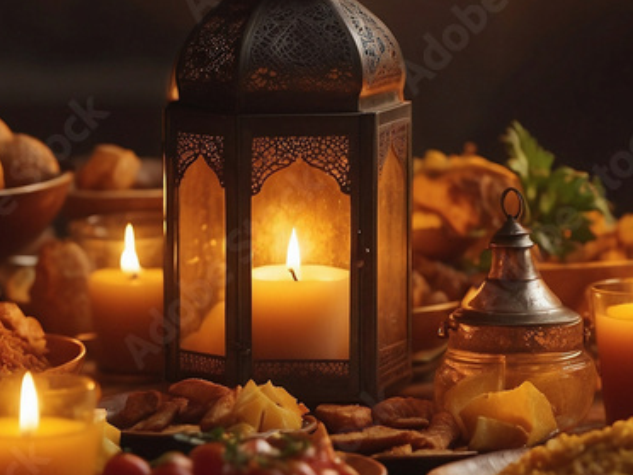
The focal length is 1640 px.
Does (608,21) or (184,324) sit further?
(608,21)

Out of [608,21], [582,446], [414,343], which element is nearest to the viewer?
[582,446]

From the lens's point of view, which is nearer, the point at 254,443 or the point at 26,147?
the point at 254,443

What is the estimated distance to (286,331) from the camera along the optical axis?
2517mm

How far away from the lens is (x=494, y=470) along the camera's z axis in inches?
86.1

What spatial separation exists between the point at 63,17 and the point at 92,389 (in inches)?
117

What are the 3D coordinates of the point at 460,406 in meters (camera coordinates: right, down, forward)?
(0.21, 0.25, 2.43)

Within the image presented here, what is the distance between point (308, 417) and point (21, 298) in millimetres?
971

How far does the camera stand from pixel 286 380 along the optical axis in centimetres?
252

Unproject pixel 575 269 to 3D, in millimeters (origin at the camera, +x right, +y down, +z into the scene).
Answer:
(483, 60, 3039)

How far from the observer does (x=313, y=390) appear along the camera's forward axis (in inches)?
99.2

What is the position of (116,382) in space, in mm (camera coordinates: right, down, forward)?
(-349, 252, 2893)

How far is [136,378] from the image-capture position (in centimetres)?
292

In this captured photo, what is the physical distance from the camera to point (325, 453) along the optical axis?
2.09m

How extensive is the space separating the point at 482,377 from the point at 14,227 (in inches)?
41.7

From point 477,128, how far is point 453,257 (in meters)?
1.79

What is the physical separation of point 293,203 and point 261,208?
52 millimetres

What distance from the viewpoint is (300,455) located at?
205 centimetres

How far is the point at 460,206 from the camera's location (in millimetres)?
3124

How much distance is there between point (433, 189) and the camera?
3.17 metres

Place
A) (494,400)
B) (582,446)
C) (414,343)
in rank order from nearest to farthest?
(582,446) → (494,400) → (414,343)

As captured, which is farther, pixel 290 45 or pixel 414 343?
pixel 414 343

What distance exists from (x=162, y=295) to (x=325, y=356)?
1.48 ft
